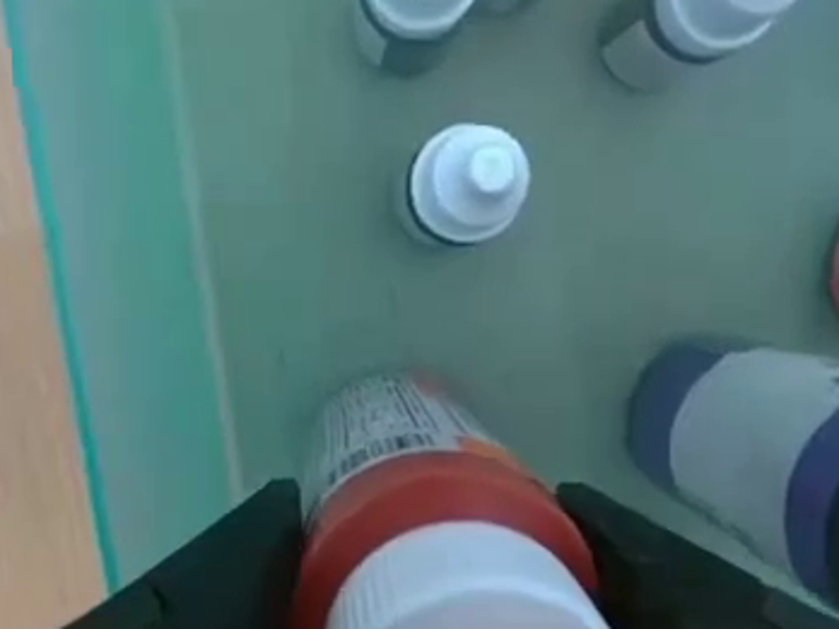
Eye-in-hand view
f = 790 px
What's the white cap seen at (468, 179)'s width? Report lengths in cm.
1.7 centimeters.
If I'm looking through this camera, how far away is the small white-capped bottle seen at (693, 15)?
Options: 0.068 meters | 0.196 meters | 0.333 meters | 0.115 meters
0.115 meters
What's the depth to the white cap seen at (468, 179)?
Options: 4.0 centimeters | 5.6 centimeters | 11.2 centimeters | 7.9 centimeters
11.2 centimeters
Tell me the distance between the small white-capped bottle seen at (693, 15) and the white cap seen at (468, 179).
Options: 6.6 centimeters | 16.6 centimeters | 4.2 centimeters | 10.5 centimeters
4.2 centimeters
